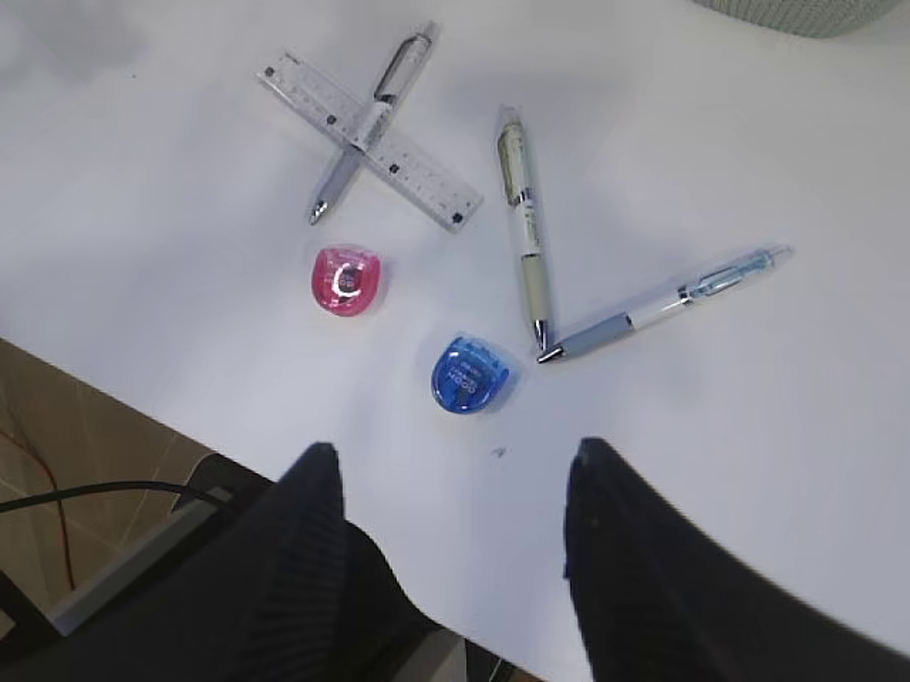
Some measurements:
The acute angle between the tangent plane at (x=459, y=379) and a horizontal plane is 1 deg.
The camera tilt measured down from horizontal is 78 deg.
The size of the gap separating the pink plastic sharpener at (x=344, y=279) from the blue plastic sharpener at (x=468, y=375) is 0.055 m.
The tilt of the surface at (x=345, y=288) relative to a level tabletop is 8 deg.
